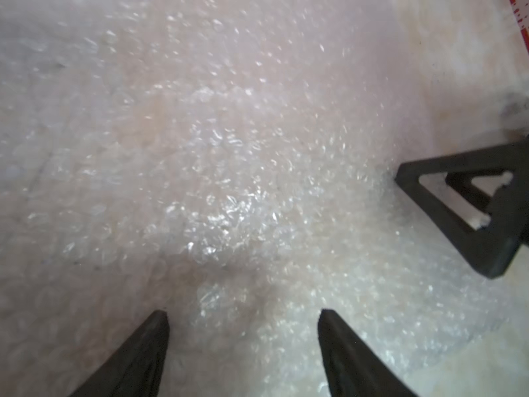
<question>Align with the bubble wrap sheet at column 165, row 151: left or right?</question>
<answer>That's left.</answer>
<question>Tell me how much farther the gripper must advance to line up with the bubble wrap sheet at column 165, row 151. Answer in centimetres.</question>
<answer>Approx. 4.5 cm.</answer>
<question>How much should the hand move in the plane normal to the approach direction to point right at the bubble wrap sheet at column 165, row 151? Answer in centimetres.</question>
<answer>Move the gripper 3.8 cm left and 5.7 cm up.</answer>
